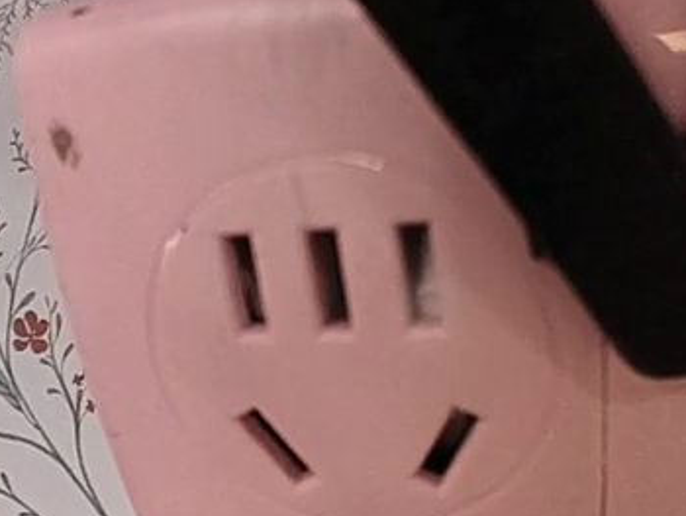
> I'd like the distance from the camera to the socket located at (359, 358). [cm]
4.8
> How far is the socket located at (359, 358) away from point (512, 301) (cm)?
1.2
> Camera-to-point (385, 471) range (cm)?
5.1
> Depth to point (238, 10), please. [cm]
4.2
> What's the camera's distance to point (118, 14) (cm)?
4.4
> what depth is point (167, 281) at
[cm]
4.9
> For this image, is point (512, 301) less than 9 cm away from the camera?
Yes.
